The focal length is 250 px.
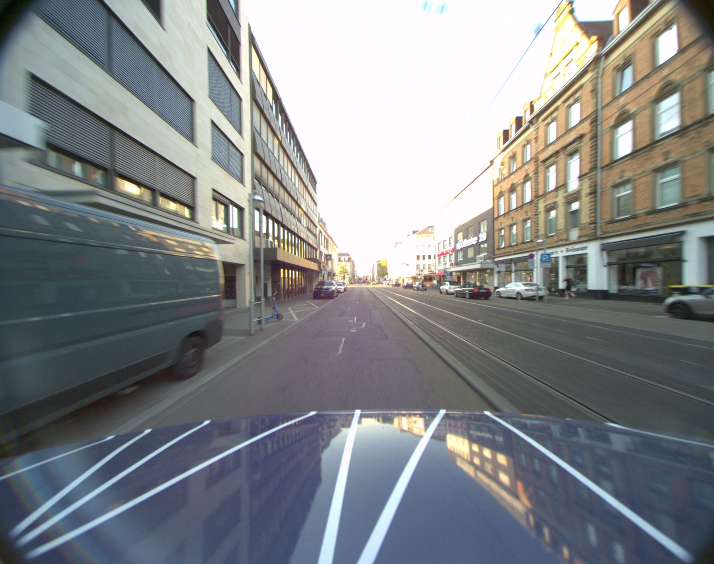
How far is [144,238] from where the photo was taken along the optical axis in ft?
11.1

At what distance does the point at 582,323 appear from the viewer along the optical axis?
28.4 feet

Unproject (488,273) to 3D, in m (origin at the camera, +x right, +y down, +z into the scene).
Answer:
(16.81, -1.49, 32.39)

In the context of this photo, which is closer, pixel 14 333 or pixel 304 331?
pixel 14 333

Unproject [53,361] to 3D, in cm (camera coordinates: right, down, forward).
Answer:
(-278, 70, 228)

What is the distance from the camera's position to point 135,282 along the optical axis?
3142 mm

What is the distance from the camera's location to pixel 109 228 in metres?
2.91

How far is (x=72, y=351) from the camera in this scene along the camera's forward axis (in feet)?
7.98

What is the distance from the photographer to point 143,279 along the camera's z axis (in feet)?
10.8

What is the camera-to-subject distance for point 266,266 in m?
21.0

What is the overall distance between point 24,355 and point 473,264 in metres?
36.1

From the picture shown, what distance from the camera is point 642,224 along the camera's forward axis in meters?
14.5

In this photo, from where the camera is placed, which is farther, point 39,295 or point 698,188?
point 698,188

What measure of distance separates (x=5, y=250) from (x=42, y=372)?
1060 mm

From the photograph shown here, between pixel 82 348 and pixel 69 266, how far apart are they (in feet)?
2.71

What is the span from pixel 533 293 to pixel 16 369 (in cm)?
2285

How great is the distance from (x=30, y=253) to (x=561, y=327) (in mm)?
11060

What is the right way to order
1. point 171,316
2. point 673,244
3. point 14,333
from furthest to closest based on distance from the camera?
point 673,244, point 171,316, point 14,333

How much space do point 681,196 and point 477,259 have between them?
19.3 meters

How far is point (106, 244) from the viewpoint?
281 centimetres

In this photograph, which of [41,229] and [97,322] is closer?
[41,229]

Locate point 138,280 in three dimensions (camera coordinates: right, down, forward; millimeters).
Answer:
(-2797, -52, 3196)

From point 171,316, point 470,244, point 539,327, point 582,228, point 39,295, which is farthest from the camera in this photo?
point 470,244
